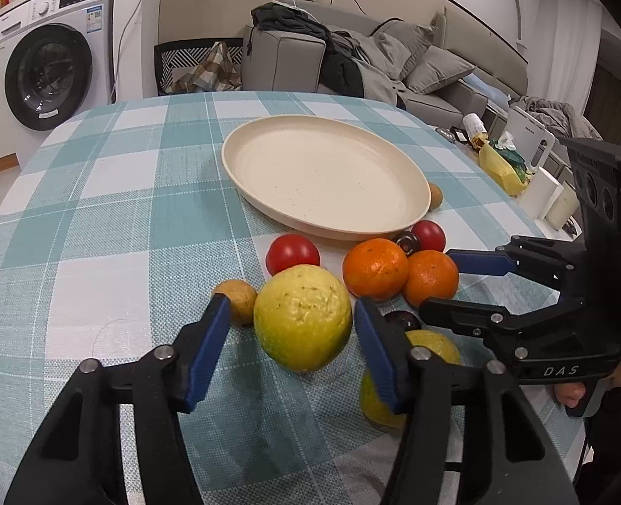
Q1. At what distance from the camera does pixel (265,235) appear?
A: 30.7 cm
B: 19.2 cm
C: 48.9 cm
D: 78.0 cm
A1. B: 19.2 cm

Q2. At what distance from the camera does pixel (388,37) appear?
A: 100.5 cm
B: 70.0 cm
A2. A: 100.5 cm

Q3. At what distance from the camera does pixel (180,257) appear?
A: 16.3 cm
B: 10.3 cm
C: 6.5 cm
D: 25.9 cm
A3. A: 16.3 cm

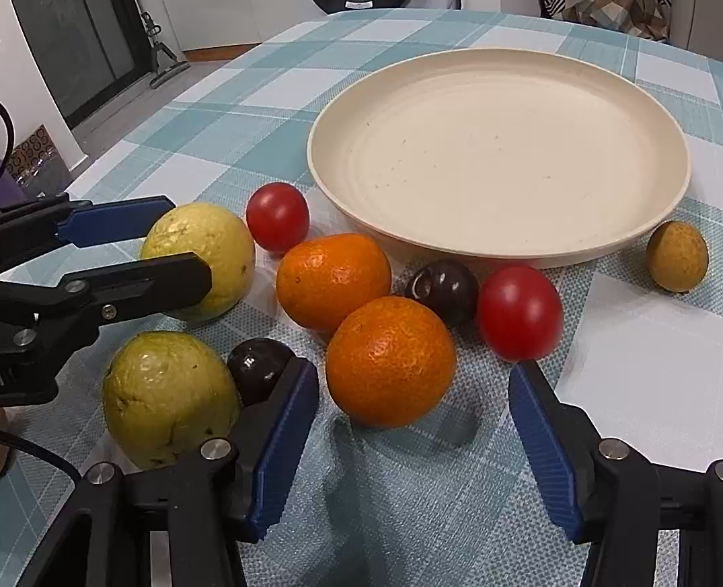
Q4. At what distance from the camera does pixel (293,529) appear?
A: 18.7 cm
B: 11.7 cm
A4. B: 11.7 cm

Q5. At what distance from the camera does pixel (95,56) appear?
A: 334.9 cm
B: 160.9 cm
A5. B: 160.9 cm

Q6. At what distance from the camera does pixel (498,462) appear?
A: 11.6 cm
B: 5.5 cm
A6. A: 11.6 cm

